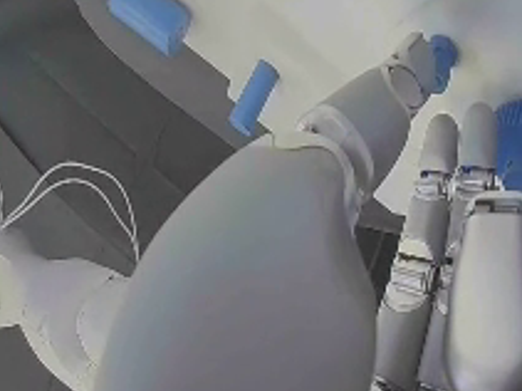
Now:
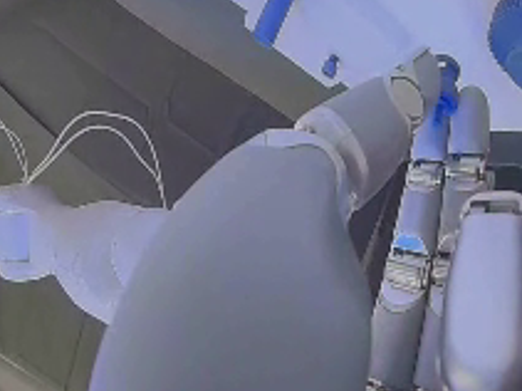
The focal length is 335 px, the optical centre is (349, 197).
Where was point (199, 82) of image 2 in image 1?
[186, 134]
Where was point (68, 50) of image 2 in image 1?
[58, 86]
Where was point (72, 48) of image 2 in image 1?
[63, 84]
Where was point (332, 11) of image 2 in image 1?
[315, 101]
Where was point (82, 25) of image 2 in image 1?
[74, 63]
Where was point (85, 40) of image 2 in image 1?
[76, 78]
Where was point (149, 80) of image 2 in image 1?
[137, 126]
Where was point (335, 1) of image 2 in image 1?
[318, 92]
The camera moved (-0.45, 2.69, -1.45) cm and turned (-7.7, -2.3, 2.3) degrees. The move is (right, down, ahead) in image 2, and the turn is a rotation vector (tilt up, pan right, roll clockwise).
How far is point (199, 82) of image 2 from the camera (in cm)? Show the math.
Match in image 1: (186, 134)
Lens distortion: too large to triangulate
Estimated depth ≈ 120.7 cm
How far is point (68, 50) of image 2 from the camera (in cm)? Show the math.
Match in image 1: (58, 86)
Lens distortion: too large to triangulate
Estimated depth ≈ 98.0 cm
